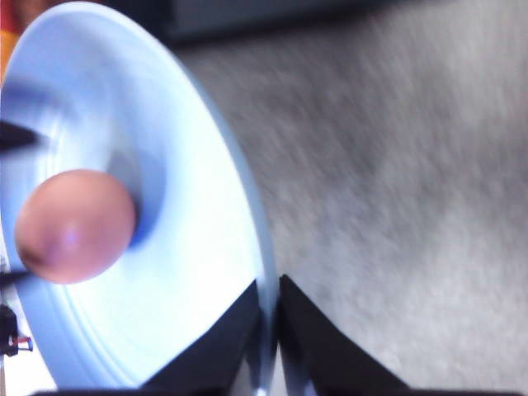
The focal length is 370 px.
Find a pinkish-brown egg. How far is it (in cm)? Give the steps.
Position in the image: (76, 223)
Edges: (36, 188), (112, 263)
Apparent size = √((112 − 36)² + (263 − 188)²) = 107 px
True size ≈ 4.3 cm
Distance from the camera = focal length × true size / apparent size = 370 × 4.3 / 107 = 14.9 cm
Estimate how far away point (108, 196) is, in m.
0.161
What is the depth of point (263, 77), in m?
0.204
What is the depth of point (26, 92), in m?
0.180
